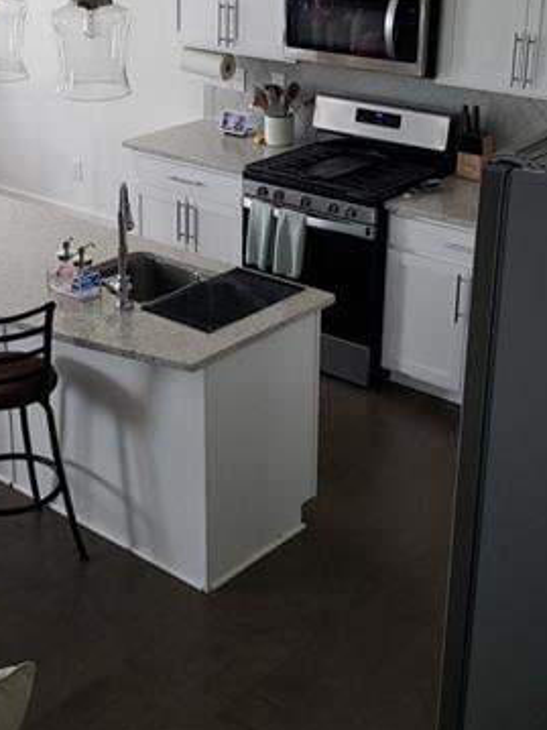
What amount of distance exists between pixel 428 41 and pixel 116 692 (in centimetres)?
320

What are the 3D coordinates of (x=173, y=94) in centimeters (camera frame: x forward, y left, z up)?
(705, 59, 162)

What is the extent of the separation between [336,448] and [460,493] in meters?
1.99

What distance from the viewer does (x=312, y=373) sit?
15.0ft

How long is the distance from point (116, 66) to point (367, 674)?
2356mm

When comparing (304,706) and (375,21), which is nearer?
(304,706)

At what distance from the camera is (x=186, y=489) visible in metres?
4.26

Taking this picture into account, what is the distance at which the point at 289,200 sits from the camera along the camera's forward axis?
575cm

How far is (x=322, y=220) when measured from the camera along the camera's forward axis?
566cm

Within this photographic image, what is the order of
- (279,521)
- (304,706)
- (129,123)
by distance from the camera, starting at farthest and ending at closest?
(129,123), (279,521), (304,706)

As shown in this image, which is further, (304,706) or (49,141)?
(49,141)

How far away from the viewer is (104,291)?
4.48 metres

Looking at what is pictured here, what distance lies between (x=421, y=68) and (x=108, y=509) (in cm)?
248

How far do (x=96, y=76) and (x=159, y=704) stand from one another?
2.24 meters

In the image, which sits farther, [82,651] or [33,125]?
[33,125]

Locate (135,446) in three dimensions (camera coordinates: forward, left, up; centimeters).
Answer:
(440, 51, -29)

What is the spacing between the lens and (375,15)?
18.2 feet

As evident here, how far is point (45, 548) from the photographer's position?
4.56 meters

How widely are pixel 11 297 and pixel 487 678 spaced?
2.16 metres

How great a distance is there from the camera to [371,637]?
164 inches

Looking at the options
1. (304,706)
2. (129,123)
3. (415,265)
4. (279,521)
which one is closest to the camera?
(304,706)

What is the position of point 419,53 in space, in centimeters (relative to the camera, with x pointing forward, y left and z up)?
(547, -67, 143)

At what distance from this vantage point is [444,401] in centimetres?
574
